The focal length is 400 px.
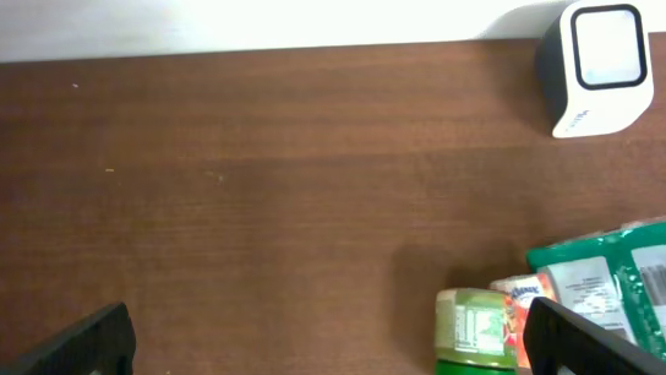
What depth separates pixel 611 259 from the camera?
14.19 inches

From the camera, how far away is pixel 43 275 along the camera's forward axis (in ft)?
1.33

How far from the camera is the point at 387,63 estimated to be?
48.6cm

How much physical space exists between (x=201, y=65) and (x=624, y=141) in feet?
1.66

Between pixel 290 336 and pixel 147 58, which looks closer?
pixel 290 336

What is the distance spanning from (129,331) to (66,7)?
462 millimetres

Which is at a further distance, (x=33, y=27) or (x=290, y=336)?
(x=33, y=27)

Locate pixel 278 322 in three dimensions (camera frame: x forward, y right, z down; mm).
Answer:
(388, -53, 131)

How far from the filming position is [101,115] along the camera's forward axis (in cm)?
46.6

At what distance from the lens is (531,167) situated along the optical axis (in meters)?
0.44

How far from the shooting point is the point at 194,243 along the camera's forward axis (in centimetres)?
41.4

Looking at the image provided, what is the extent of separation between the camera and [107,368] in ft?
0.28

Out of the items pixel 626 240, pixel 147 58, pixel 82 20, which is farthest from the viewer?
pixel 147 58

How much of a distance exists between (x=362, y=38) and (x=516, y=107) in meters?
0.20

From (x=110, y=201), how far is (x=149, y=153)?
0.218 feet

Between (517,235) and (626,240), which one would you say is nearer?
(626,240)

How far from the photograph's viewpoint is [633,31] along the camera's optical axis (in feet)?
1.31

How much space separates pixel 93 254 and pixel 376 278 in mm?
294

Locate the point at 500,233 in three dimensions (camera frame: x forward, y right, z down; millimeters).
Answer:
(415, 174, 48)

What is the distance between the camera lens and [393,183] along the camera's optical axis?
0.43m

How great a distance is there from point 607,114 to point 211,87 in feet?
1.45

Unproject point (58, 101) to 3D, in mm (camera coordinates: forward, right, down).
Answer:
(474, -332, -105)

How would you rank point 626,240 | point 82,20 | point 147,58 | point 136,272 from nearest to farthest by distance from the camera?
point 626,240 < point 136,272 < point 82,20 < point 147,58
